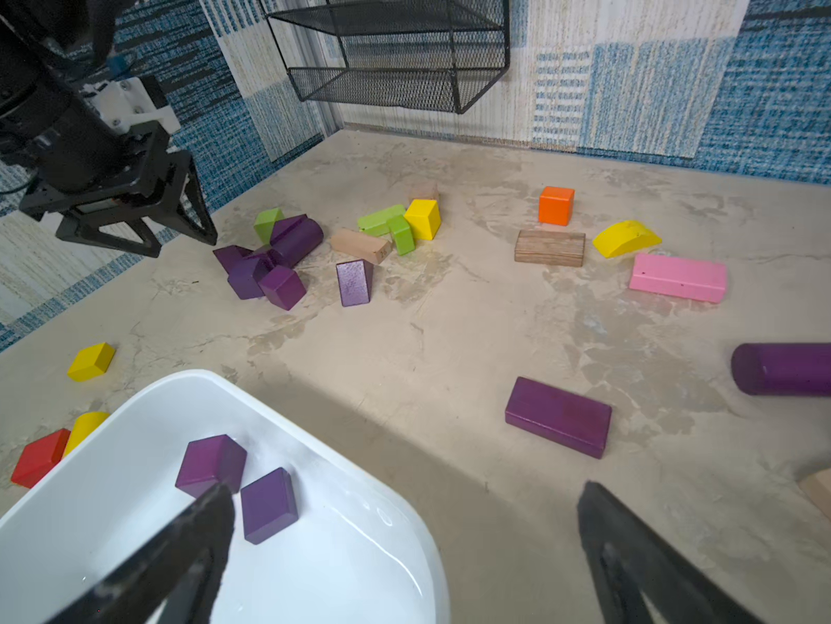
**Question:** In a left-right mirrored copy of the photo, which side of the flat purple bar at <556, 416> is the purple cylinder at <813, 369> on, right or left?
**Answer:** left

**Question:** If this photo were mirrored horizontally, would the purple cylinder at <813, 369> appear to the left or right of the flat purple bar at <556, 416>?
**Answer:** left

